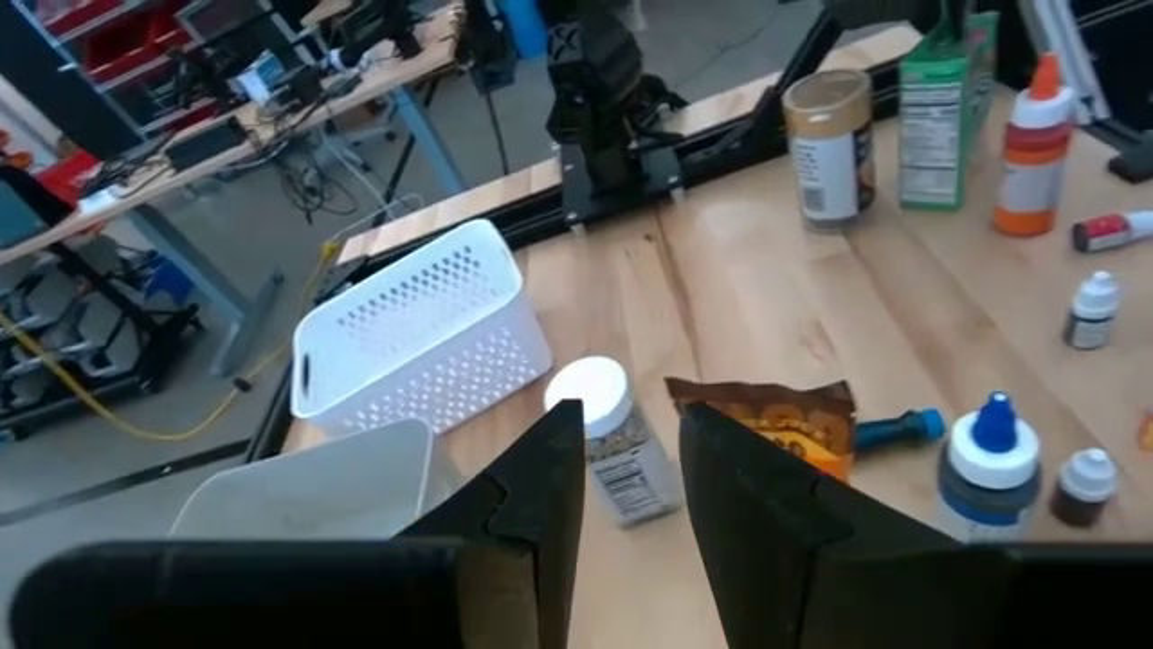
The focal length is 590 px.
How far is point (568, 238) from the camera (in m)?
0.611
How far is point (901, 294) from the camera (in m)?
0.403
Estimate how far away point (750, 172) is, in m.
0.575
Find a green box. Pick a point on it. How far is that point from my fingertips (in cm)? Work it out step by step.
Where the fingertips would meet: at (635, 431), depth: about 11.0 cm
Green box: at (946, 65), depth: about 37.7 cm
Forward = object depth - fingertip depth = 37.7 - 11.0 = 26.7 cm
Right of the fingertips: about 22.9 cm
Down from the fingertips: about -19.1 cm
Straight-line distance = sqrt(forward^2 + right^2 + down^2) = sqrt(26.7^2 + 22.9^2 + (-19.1)^2) = 40.0 cm
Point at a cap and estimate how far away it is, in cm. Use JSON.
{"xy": [1090, 469], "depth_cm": 24.9}
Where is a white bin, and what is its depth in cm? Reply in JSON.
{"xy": [346, 489], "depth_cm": 41.9}
